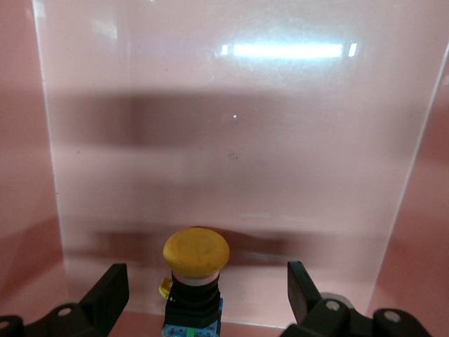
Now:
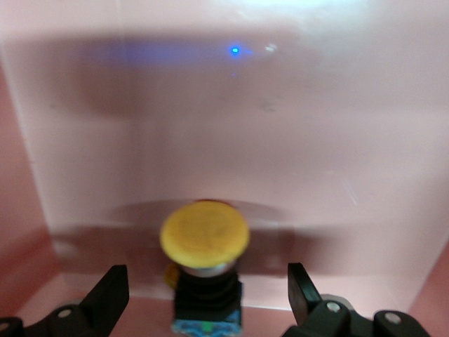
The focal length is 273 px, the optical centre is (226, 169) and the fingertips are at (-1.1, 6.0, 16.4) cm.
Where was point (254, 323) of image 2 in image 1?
[226, 335]
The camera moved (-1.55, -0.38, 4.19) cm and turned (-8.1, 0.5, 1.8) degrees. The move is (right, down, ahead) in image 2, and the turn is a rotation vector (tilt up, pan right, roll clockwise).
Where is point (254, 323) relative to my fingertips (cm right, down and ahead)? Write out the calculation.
In image 1: (226, 335)
Lens distortion: small
With the camera's turn undone = (226, 335) rotated by (8.1, -0.5, -1.8) degrees = (228, 286)
Parallax in y = 286 − 323 = -37 px
Pixels from centre = 286 − 169 = 117 px
Depth = (focal length × move down − pixels from centre × move ahead) ÷ parallax = (273 × (-0.38) − 117 × 4.19) ÷ (-37) = (-103.74 − 490.23) ÷ (-37) = -593.97 ÷ (-37) = 16.1 cm
Right of the camera = (x − centre x) × depth ÷ focal length = (254 − 226) × 16.1 ÷ 273 = 1.7 cm
Down from the camera = (y − centre y) × depth ÷ focal length = (323 − 169) × 16.1 ÷ 273 = 9.1 cm
From the fingertips = (right, down, depth) − fingertips = (1.7, 9.1, 16.1) − (-1.1, 6.0, 16.4) = (2.8, 3.1, -0.3) cm
Is that point where the fingertips would close? no
